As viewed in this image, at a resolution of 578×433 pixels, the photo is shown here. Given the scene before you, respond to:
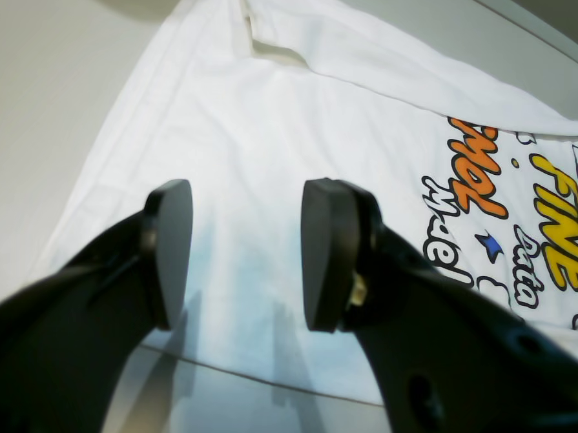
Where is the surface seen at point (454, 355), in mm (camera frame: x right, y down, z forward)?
(29, 25, 64)

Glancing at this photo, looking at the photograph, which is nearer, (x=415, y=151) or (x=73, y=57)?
(x=73, y=57)

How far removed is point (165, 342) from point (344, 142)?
0.163 meters

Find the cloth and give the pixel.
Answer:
(357, 116)

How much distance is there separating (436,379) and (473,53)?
404 mm

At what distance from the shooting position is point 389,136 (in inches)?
10.10

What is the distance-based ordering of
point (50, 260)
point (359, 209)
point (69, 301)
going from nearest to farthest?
point (69, 301) < point (359, 209) < point (50, 260)

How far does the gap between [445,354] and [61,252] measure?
0.509 ft

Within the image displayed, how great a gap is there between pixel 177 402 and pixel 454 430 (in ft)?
0.391

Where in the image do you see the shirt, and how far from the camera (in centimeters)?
(245, 176), 20.1 centimeters

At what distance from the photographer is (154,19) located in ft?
0.739

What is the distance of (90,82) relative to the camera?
188 millimetres

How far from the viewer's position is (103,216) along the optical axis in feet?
0.534

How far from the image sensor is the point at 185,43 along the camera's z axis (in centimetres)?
22.1

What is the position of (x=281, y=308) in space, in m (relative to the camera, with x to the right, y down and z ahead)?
(-0.004, 0.048, 0.182)

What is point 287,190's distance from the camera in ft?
0.683

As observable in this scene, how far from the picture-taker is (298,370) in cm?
17.3

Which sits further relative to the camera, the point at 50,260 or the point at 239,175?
the point at 239,175

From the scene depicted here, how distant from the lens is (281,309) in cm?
18.2
